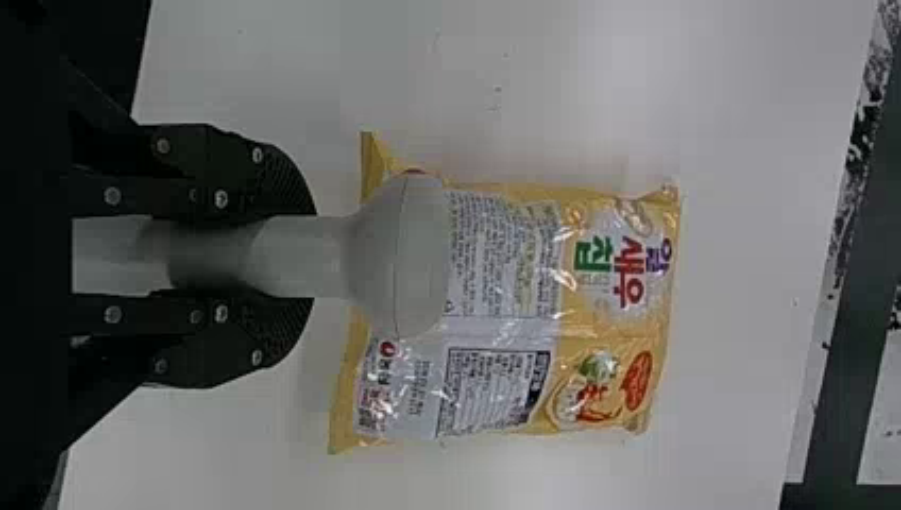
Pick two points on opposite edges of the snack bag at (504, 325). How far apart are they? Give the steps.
True span ≈ 15.1 cm
Opposite edges: (502, 430), (507, 185)
Apparent span = √((507 - 502)² + (430 - 185)²) = 245 px
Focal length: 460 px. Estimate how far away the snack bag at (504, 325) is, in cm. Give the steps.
Distance from the camera = focal length × true span / apparent span = 460 × 15.1 / 245 = 28.4 cm
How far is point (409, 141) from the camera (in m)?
0.305
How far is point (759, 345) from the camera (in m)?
0.436
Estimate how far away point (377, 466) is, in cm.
31.4
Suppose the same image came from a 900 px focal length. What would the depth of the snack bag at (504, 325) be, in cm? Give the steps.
Distance from the camera = focal length × true span / apparent span = 900 × 15.1 / 245 = 55.5 cm
